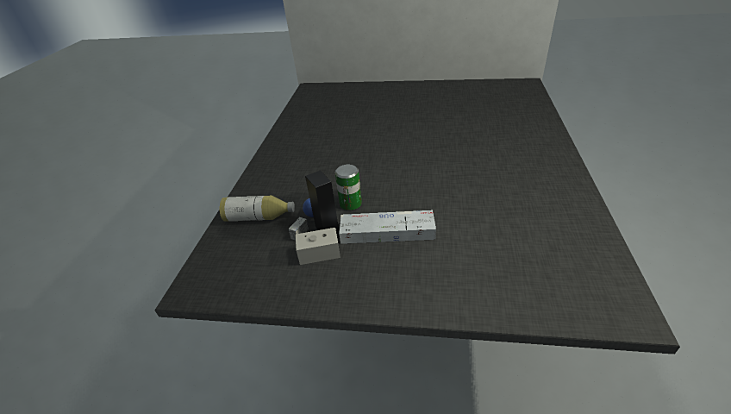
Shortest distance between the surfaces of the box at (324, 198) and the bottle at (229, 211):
7 cm
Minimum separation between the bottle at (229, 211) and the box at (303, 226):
4 cm
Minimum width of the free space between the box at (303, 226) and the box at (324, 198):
2 cm
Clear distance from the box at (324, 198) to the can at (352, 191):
6 cm
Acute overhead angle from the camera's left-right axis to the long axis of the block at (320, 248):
10°
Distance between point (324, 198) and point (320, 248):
13 cm
